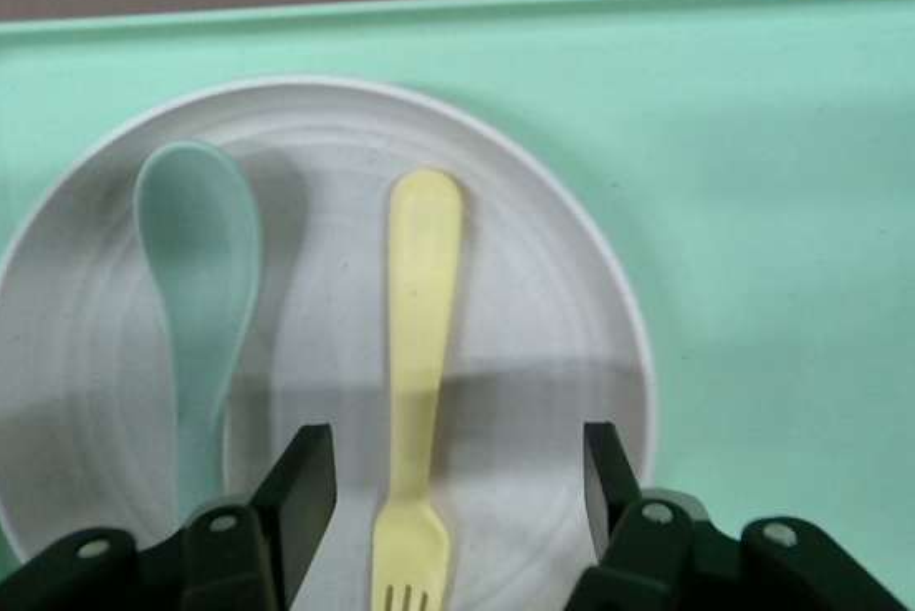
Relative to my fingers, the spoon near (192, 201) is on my left.
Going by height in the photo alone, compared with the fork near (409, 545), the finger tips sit higher.
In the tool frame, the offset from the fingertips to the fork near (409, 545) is 1.8 cm to the left, 5.0 cm down and 3.4 cm forward.
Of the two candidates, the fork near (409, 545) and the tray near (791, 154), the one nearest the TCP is the fork.
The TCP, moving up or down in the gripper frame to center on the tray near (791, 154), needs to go 7.4 cm up.
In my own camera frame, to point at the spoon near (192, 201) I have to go up.
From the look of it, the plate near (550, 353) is 20.6 cm from the camera.
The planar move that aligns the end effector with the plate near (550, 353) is 2.7 cm to the right and 1.1 cm up.
